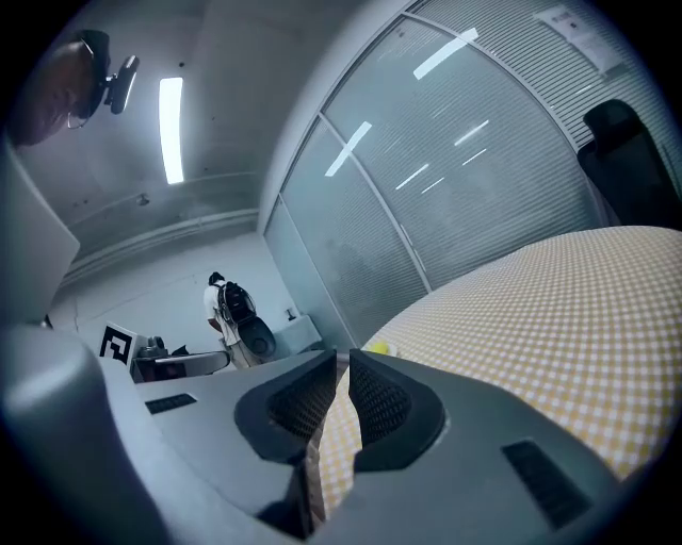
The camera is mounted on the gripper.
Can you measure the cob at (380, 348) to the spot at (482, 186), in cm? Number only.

87

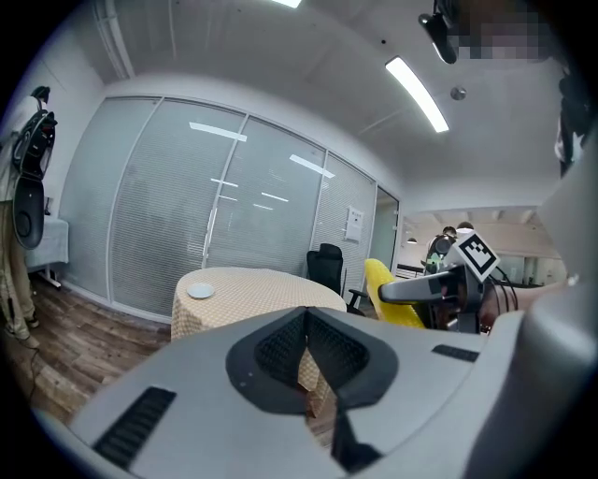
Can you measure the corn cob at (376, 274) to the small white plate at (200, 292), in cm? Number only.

66

